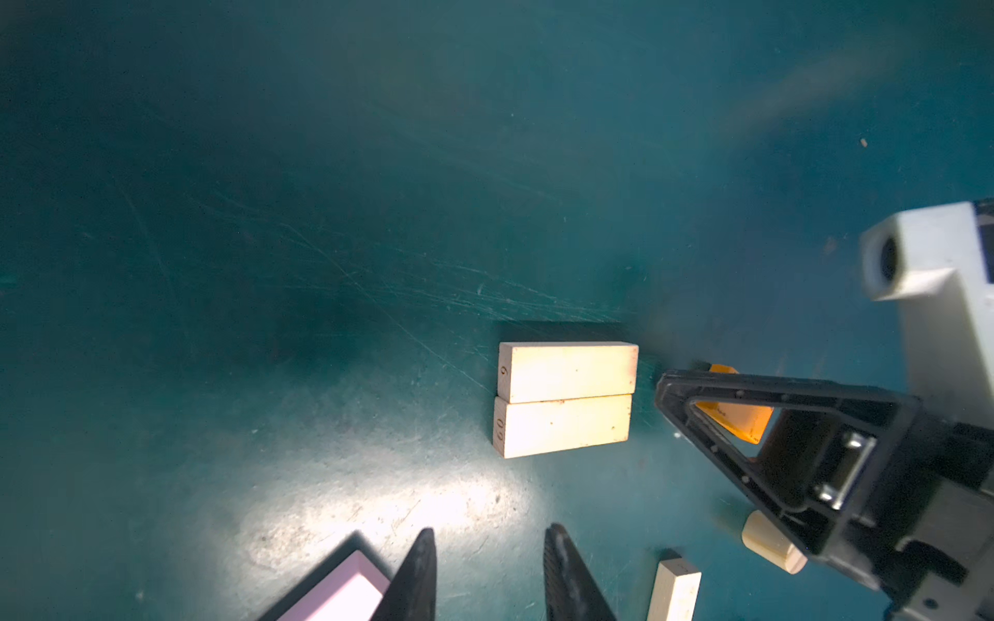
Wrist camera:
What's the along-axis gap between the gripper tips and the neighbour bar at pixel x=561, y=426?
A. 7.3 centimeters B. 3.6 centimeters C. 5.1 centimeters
A

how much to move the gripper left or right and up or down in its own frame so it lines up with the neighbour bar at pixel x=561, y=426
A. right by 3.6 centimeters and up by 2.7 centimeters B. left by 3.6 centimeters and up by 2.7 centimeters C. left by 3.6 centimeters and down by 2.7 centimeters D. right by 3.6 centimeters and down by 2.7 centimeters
D

